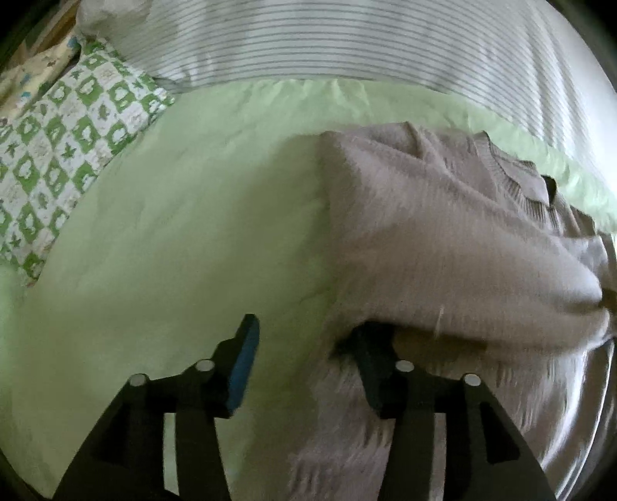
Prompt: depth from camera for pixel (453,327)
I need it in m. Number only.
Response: 0.095

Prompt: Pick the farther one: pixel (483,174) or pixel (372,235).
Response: pixel (483,174)

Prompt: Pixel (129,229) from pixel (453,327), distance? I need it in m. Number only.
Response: 0.234

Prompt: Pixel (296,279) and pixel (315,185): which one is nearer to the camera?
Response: pixel (296,279)

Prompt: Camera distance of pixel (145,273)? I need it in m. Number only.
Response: 0.144

